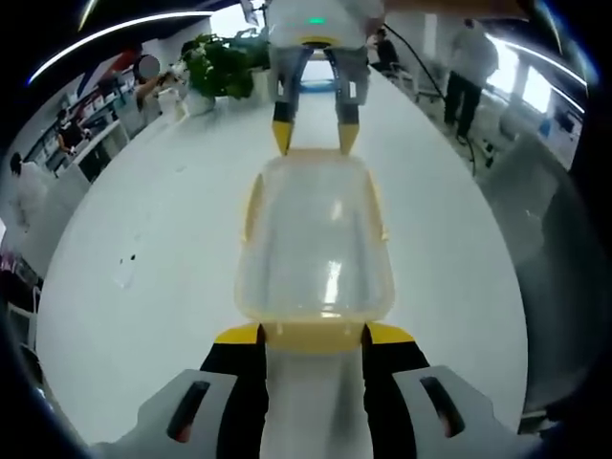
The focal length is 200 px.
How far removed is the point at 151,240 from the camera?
0.787 feet

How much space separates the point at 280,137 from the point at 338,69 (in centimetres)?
9.8

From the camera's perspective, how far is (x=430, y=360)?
14.3 centimetres

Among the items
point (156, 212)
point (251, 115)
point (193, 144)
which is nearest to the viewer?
point (156, 212)

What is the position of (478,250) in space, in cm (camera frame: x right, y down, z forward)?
(23.3, 2.8, 21.2)

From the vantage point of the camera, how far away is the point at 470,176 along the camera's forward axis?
30.7cm

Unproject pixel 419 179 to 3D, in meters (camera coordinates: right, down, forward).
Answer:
(0.177, -0.084, 0.295)

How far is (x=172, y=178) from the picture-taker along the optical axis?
329mm

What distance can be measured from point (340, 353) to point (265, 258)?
0.384 ft

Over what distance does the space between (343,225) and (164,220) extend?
0.893 ft

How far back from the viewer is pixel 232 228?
24.7 cm

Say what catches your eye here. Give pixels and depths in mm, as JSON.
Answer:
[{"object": "white table", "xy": [143, 239], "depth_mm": 241}]

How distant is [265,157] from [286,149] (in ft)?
0.44

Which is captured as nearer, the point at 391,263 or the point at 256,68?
the point at 391,263

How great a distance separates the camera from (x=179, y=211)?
271mm

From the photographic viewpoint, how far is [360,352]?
6.20 inches

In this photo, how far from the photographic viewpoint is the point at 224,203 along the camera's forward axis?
27.5cm

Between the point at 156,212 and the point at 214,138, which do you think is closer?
the point at 156,212
